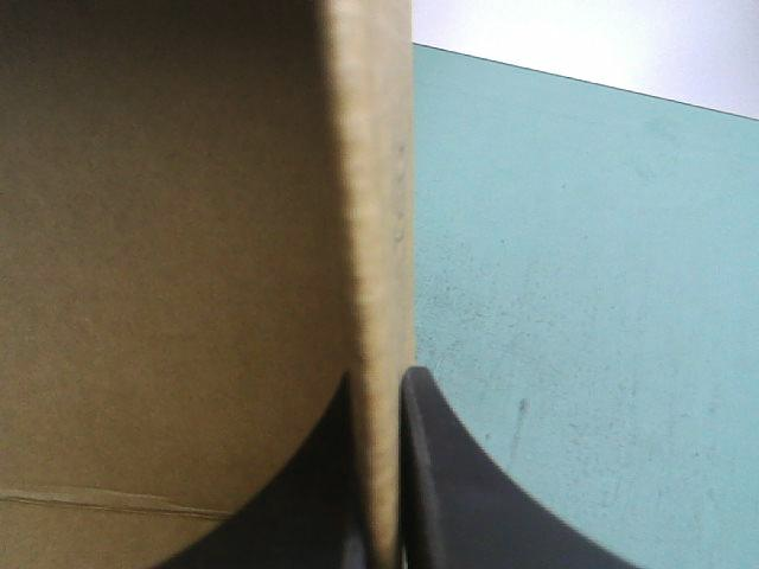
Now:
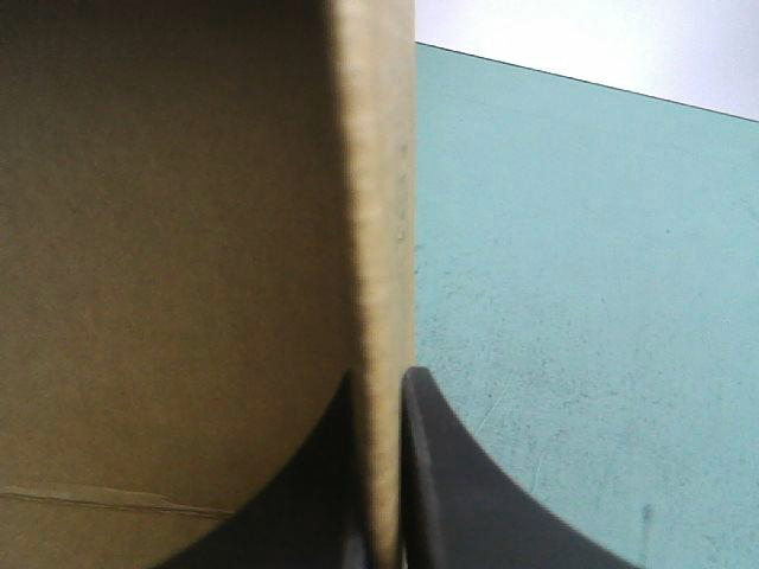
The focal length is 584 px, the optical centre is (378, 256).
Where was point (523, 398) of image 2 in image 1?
[428, 317]
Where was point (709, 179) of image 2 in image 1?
[607, 144]
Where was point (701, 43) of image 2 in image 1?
[613, 29]
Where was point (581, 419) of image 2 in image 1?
[475, 333]
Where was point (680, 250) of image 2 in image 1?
[573, 202]
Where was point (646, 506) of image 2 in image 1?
[522, 401]
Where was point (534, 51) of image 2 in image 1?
[464, 37]
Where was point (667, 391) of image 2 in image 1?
[549, 313]
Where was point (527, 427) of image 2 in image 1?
[429, 339]
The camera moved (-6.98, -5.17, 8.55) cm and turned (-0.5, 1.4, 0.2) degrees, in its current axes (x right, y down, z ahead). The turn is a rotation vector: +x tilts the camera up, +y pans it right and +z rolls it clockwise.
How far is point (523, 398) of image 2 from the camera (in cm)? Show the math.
In image 1: (428, 317)
Lens distortion: small
With the camera's turn undone = (428, 317) rotated by (0.5, -1.4, -0.2) degrees = (414, 312)
Shift in x = 414 - 523 = -109 px
Pixels from centre = 414 - 378 = 36 px
Depth = (focal length * move right - pixels from centre * move ahead) / shift = (584 * (-6.98) - 36 * 8.55) / (-109) = (-4076.32 - 307.8) / (-109) = -4384.12 / (-109) = 40.2 cm
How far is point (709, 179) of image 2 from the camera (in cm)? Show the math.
In image 1: (607, 144)
Lens distortion: small
With the camera's turn undone = (607, 144) rotated by (0.5, -1.4, -0.2) degrees = (591, 139)
Shift in x = 591 - 709 = -118 px
Pixels from centre = 591 - 378 = 213 px
Depth = (focal length * move right - pixels from centre * move ahead) / shift = (584 * (-6.98) - 213 * 8.55) / (-118) = (-4076.32 - 1821.15) / (-118) = -5897.47 / (-118) = 50.0 cm
